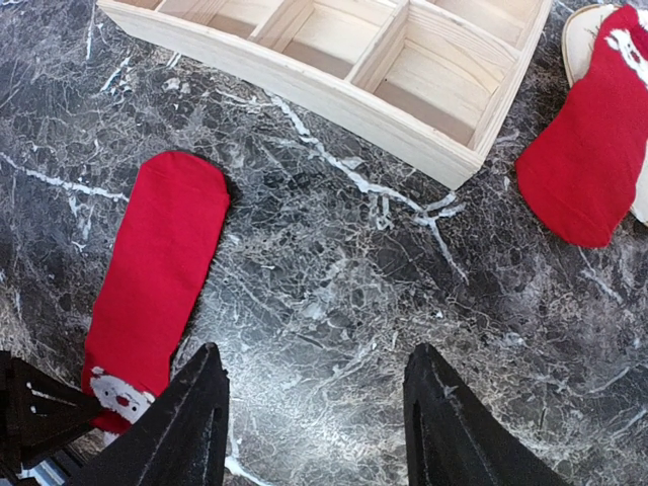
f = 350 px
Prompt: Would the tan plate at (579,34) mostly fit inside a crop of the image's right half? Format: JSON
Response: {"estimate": "yes"}

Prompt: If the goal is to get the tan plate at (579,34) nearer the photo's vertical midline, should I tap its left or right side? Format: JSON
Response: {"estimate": "right"}

